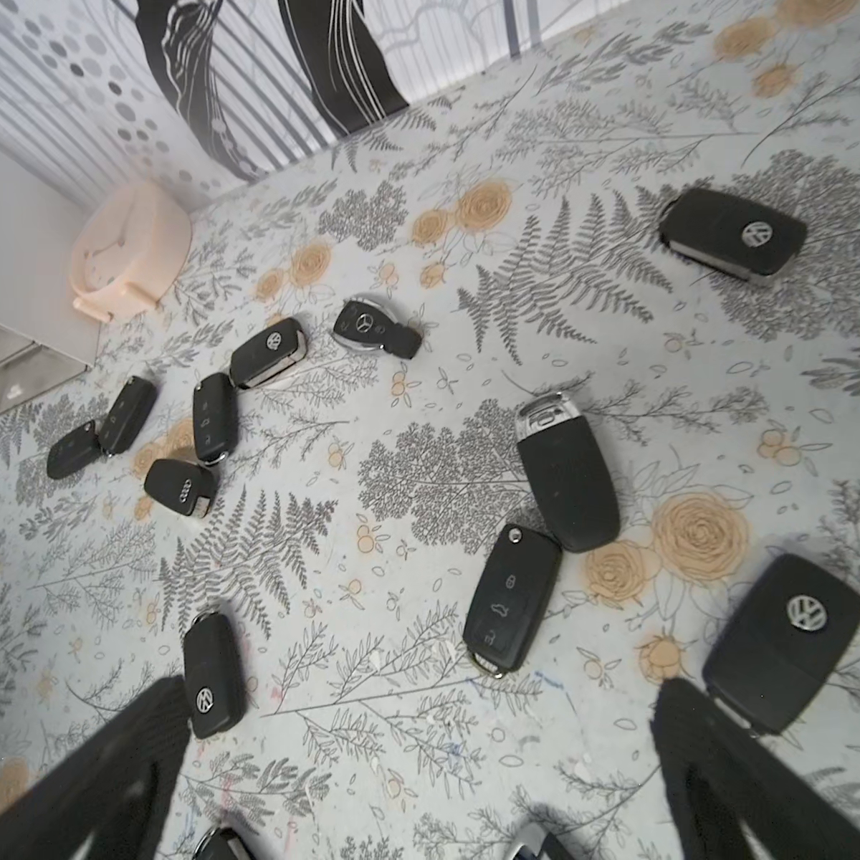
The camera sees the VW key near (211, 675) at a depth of 29.0 centimeters.
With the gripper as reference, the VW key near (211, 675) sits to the left.
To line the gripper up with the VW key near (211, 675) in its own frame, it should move 12.7 centimeters left and 16.5 centimeters down.
